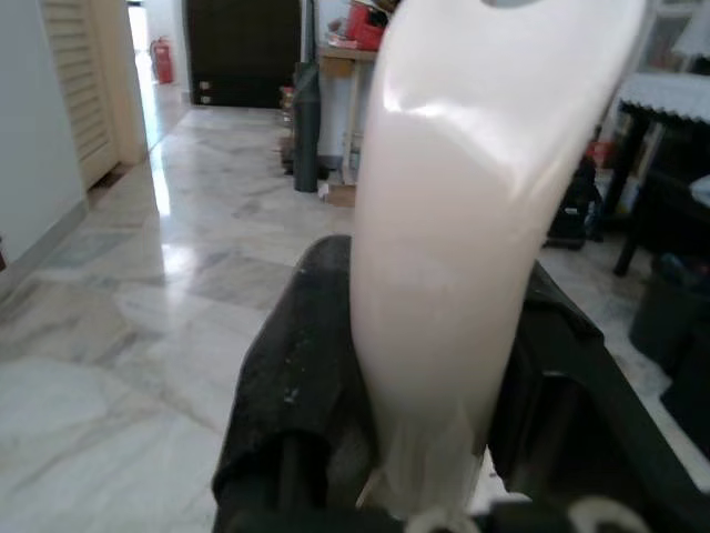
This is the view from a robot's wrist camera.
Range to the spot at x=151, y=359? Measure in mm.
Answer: 1163 mm
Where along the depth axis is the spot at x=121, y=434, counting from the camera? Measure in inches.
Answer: 37.9 in
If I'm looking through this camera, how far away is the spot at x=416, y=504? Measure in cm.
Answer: 8.1 cm
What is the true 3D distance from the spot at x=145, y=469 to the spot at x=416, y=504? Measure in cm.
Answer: 100.5 cm
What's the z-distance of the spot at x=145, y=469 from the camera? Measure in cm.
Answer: 90.4 cm
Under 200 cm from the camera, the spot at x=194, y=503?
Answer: Yes
